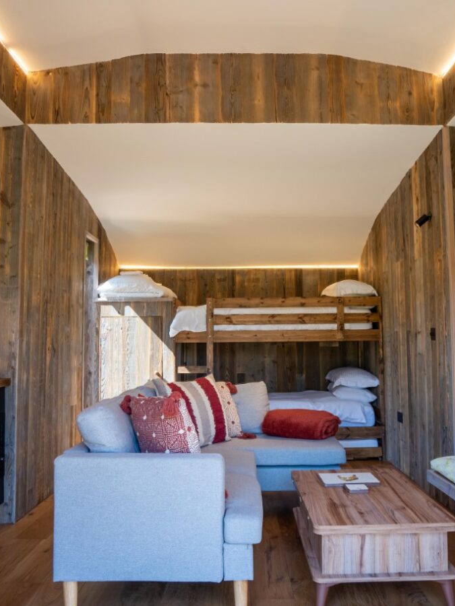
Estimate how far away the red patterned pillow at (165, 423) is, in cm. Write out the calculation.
Opposite edges: (124, 397), (200, 450)
Actual size: about 39.6 cm
Size in pixels = sqrt((200 - 124)^2 + (450 - 397)^2) = 93 px
Focal length: about 510 px
Depth = focal length * actual size / size in pixels = 510 * 39.6 / 93 = 217.2 cm
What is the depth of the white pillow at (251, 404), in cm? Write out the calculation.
Opposite edges: (250, 382), (250, 433)
Actual size: about 37.2 cm
Size in pixels = 433 - 382 = 51 px
Depth = focal length * actual size / size in pixels = 510 * 37.2 / 51 = 372.0 cm
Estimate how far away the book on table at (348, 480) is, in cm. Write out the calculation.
Opposite edges: (319, 478), (378, 479)
Actual size: about 29.5 cm
Size in pixels = sqrt((378 - 319)^2 + (479 - 478)^2) = 59 px
Depth = focal length * actual size / size in pixels = 510 * 29.5 / 59 = 255.0 cm
